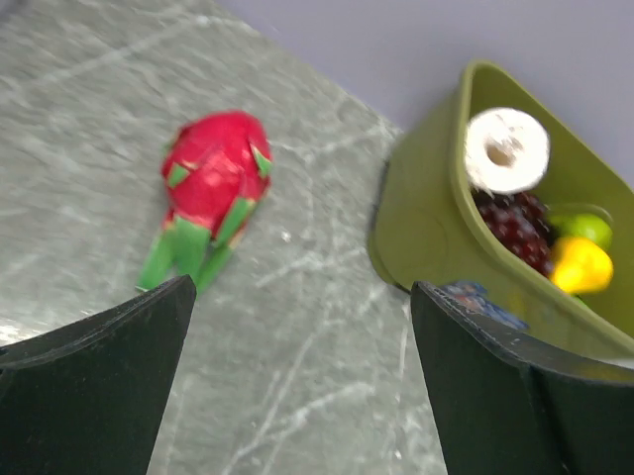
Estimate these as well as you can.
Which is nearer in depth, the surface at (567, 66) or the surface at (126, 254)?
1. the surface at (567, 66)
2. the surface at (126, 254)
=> 2. the surface at (126, 254)
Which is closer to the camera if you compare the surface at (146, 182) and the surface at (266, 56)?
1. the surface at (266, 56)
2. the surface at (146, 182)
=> 2. the surface at (146, 182)
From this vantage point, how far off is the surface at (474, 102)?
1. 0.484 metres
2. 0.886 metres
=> 1. 0.484 metres
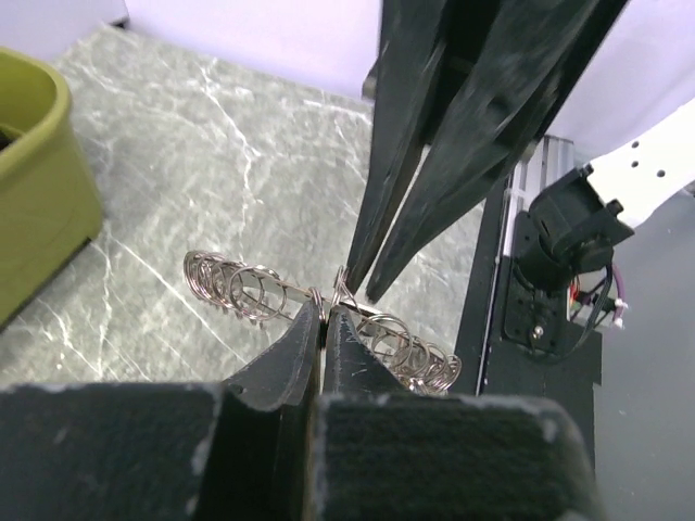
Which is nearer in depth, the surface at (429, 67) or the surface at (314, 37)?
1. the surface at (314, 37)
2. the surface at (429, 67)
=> 2. the surface at (429, 67)
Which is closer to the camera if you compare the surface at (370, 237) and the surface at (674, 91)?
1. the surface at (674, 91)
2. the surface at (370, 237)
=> 2. the surface at (370, 237)
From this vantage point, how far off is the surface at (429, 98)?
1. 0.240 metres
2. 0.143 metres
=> 2. 0.143 metres
